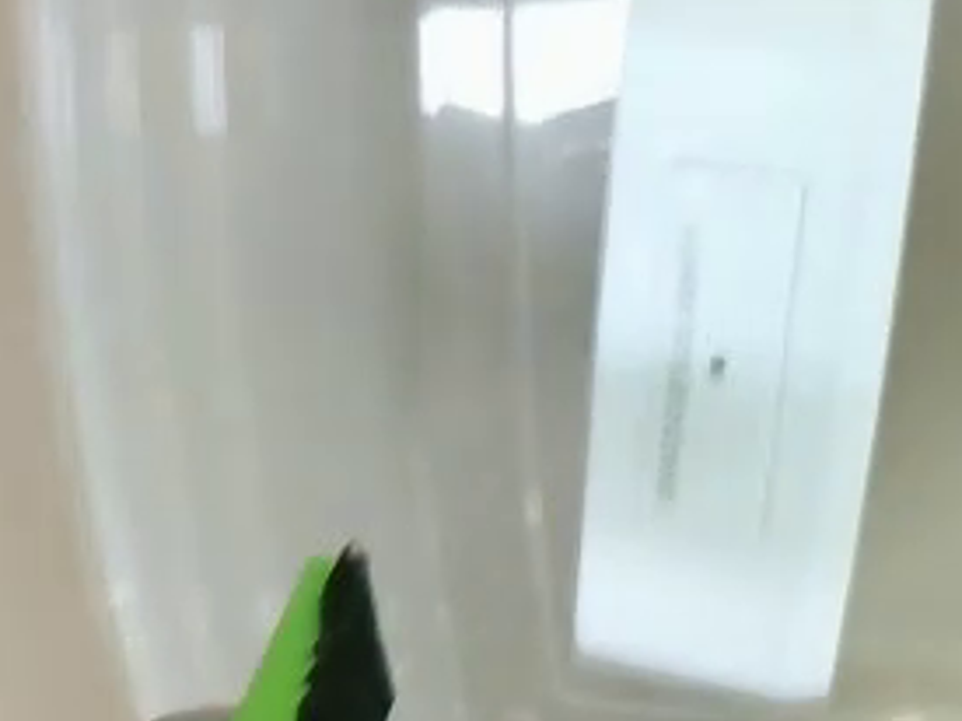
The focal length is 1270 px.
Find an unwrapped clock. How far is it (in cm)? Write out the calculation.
Location: (757, 309)
Edge pixels: (598, 297), (890, 332)
Apparent size = sqrt((890 - 598)^2 + (332 - 297)^2) = 294 px
Real size: about 4.8 cm
Distance = focal length * real size / apparent size = 1270 * 4.8 / 294 = 20.7 cm
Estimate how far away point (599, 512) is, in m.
0.22
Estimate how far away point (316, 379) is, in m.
0.30
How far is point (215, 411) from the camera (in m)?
0.30
